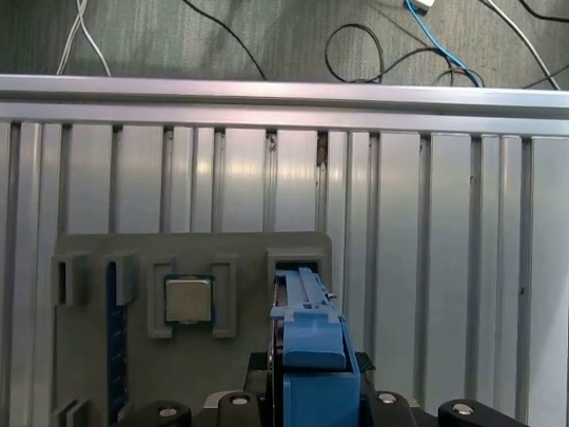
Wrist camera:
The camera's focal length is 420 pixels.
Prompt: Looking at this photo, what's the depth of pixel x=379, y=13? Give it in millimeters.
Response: About 1180 millimeters.

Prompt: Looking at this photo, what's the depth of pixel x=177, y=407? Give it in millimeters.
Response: About 109 millimeters.

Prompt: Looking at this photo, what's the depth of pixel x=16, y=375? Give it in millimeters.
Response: About 318 millimeters.

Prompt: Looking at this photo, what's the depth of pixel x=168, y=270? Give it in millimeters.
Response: About 304 millimeters.

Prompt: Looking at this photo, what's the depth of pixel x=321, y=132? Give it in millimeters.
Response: About 328 millimeters.

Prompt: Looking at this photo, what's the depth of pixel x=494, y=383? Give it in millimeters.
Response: About 325 millimeters.

